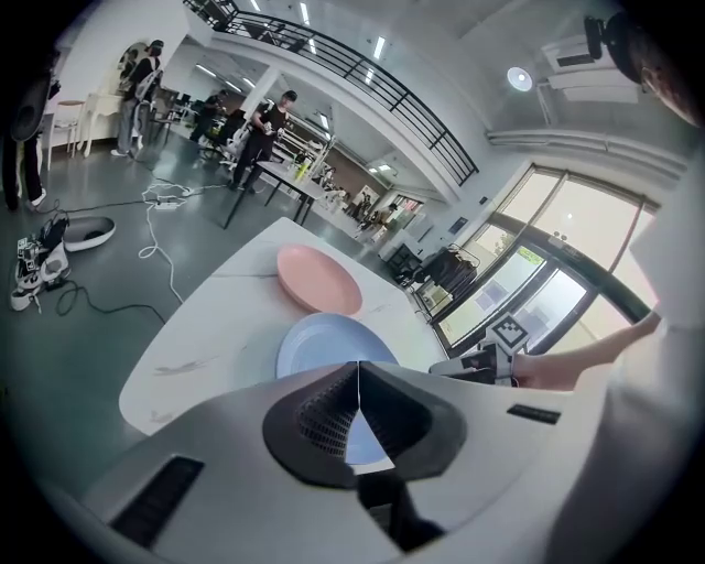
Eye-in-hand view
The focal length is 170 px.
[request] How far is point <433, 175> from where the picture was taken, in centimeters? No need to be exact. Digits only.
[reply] 342
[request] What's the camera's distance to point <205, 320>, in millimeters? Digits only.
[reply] 190
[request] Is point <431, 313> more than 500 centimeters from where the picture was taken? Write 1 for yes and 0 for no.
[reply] 0
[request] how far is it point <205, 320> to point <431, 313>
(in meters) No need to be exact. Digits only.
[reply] 3.78
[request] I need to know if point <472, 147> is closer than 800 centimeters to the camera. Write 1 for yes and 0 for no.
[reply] 1
